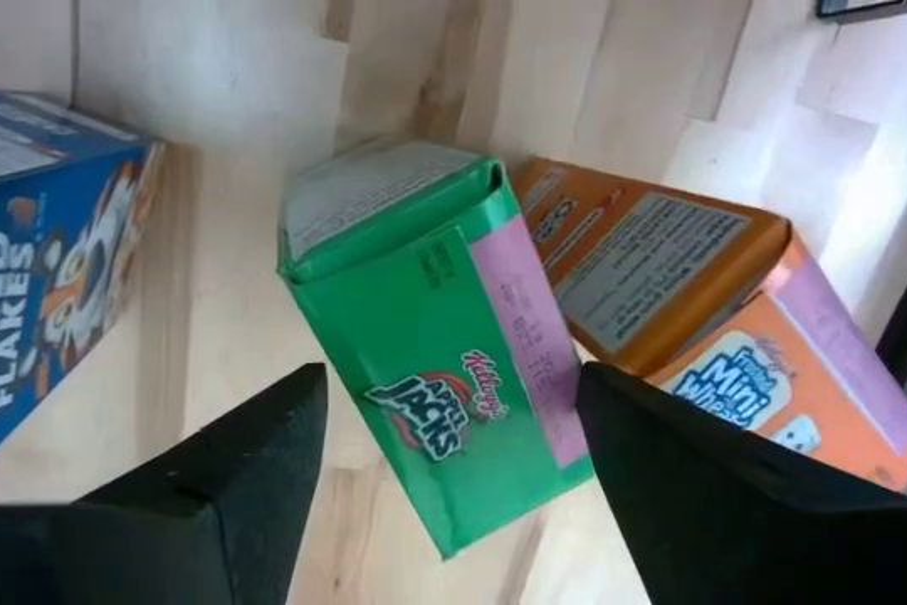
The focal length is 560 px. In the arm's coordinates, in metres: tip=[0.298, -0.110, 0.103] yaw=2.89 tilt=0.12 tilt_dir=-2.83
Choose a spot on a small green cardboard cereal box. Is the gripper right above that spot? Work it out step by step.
Small green cardboard cereal box: pixel (444, 343)
Where the gripper would land: (468, 395)
Offset right in the picture ~ -0.006 m
Offset up in the picture ~ 0.014 m
Picture right, in the arm's axes = (cos(yaw), sin(yaw)) = (cos(2.89), sin(2.89)) = (-0.969, 0.249)
Picture up, in the arm's axes = (-sin(yaw), cos(yaw)) = (-0.249, -0.969)
Move = offset right * picture right + offset up * picture up = -0.006 * (-0.969, 0.249) + 0.014 * (-0.249, -0.969) = (0.002, -0.015) m
Goal = tip + move = (0.298, -0.110) + (0.002, -0.015) = (0.300, -0.125) m
Distance to move = sqrt(0.002**2 + (-0.015)**2) = 0.015 m
Lined up (within 0.02 m)? 0.015 < 0.02, so yes
